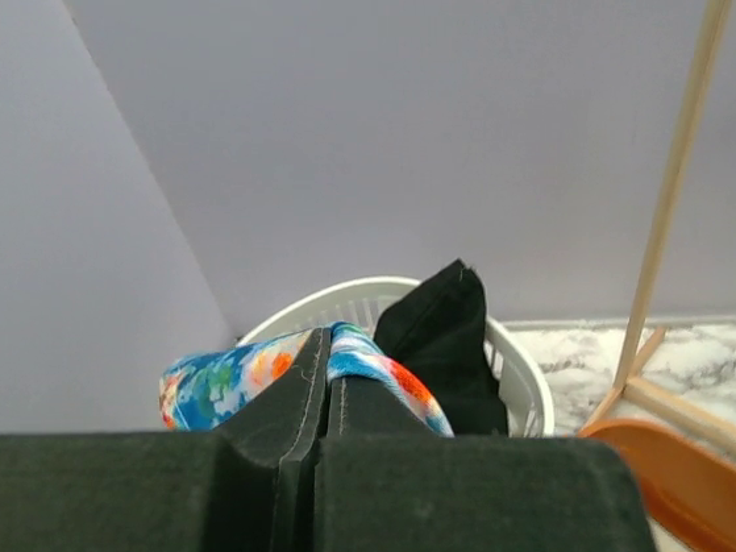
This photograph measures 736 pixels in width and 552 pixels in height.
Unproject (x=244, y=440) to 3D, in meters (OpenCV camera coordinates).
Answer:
(-0.017, 0.023, 0.072)

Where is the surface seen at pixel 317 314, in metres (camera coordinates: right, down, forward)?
(-0.076, 0.058, 0.779)

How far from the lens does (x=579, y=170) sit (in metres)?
0.696

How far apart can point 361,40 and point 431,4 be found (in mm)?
88

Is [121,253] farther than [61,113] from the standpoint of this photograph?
Yes

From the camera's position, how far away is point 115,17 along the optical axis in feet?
1.990

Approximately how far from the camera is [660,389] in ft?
2.321

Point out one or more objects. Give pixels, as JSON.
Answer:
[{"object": "skirt", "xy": [219, 381]}]

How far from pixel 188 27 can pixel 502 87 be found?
0.385 metres

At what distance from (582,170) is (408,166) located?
234 mm

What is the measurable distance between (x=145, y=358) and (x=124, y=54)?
0.399 metres

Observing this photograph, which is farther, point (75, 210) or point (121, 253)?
point (121, 253)

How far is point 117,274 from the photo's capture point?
26.03 inches

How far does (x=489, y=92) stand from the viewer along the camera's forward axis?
635 mm

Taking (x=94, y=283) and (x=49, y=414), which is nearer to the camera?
(x=49, y=414)

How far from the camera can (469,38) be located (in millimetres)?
595

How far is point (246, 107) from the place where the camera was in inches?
26.50

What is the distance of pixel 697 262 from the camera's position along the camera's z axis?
776mm
